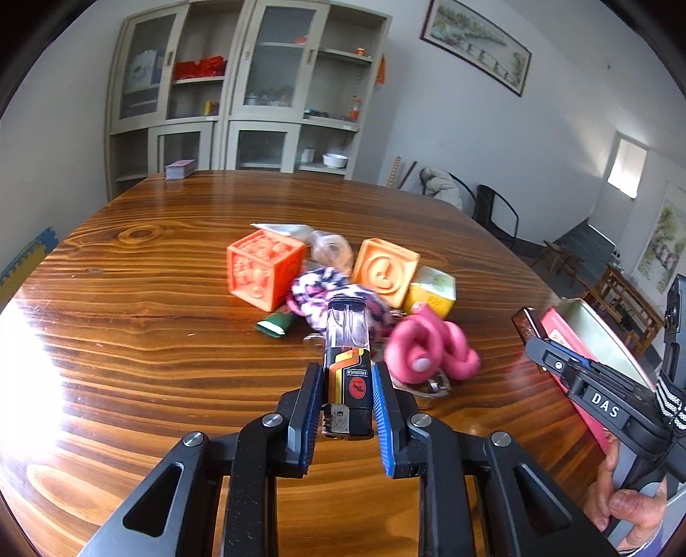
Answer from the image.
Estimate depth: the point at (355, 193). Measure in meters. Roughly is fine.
Maybe 0.62 meters.
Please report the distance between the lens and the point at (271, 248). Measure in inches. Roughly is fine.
Close to 9 inches.
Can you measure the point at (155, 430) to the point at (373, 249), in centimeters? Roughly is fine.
Around 24 centimeters, point to point.
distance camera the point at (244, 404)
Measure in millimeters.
Maybe 165 millimeters.
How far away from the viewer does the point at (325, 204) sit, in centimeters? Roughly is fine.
Depth: 51 centimeters.
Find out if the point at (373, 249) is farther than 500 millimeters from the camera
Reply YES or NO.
NO
